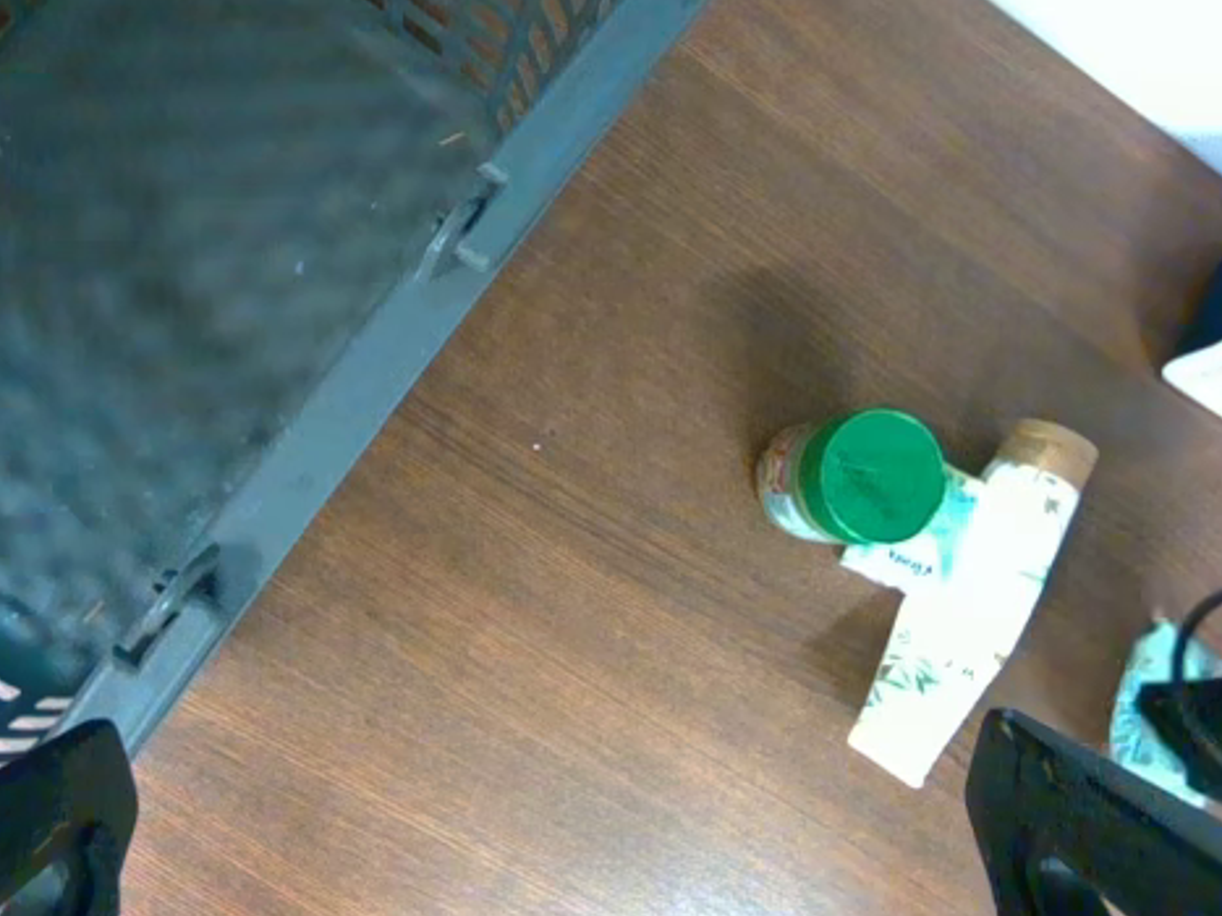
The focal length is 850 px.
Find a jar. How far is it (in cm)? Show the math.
Pixel: (854, 475)
Edges: (757, 476), (945, 476)
Apparent size = 945 - 757 = 188 px
True size ~ 9.5 cm
Depth = focal length * true size / apparent size = 850 * 9.5 / 188 = 43.0 cm
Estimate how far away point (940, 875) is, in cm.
49.1
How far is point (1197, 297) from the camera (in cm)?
53.9
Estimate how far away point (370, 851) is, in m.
0.441
